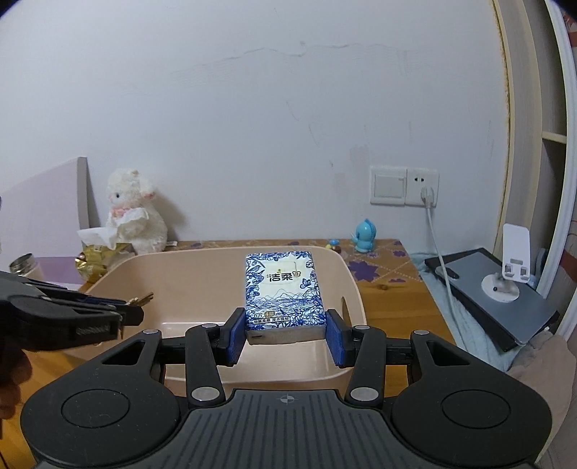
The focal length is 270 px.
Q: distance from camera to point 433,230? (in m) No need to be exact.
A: 0.62 meters
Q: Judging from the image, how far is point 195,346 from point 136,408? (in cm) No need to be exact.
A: 4 centimeters
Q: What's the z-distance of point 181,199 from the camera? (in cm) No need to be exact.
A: 65 centimeters
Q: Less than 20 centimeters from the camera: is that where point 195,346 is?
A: Yes
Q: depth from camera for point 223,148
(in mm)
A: 587 millimeters
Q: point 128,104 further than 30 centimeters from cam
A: Yes
